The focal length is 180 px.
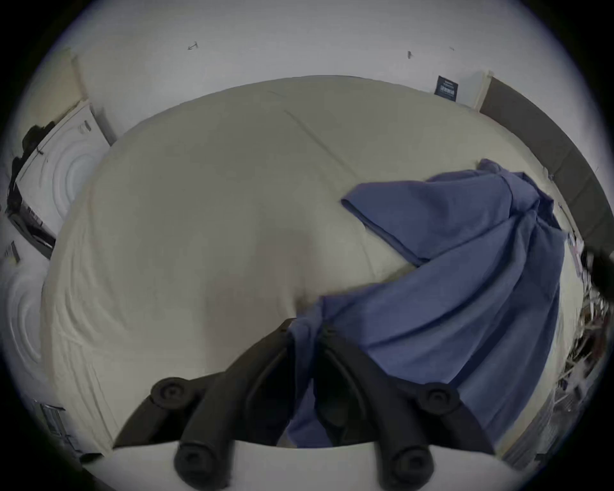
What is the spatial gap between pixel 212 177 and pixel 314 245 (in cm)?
15.2

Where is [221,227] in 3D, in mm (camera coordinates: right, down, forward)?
(-78, -17, 154)

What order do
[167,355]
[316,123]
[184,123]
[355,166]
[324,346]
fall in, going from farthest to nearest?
[184,123], [316,123], [355,166], [167,355], [324,346]

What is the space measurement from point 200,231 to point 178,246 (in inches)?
1.05

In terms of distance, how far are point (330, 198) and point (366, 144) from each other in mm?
121

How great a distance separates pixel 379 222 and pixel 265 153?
160mm

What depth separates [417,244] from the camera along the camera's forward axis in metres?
0.148

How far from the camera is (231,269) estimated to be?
13.5 centimetres

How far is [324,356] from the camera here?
7.8 centimetres

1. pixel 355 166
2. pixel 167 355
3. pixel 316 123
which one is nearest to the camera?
pixel 167 355

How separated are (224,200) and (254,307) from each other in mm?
113

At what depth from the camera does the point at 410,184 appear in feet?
0.549

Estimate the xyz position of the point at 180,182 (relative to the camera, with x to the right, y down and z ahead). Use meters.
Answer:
(-0.168, -0.085, 0.192)

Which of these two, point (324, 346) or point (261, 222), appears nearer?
point (324, 346)

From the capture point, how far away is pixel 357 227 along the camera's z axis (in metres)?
0.150

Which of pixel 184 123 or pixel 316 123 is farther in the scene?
pixel 184 123

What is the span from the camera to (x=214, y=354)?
104 mm

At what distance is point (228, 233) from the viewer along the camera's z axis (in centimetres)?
15.0

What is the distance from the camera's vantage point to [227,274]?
0.133m

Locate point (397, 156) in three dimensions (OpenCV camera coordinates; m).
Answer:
(0.118, -0.119, 0.202)

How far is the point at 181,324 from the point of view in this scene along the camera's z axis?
11.3cm

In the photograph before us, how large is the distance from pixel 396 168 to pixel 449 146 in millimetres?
186

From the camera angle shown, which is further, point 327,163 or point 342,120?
point 342,120
